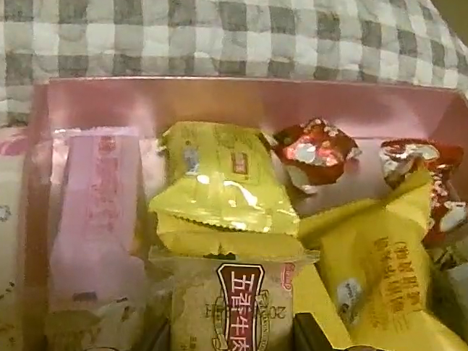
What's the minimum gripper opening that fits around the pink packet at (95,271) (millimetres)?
34 millimetres.
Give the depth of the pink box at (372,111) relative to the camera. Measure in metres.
0.314 metres.
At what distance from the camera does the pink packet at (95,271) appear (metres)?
0.212 metres.
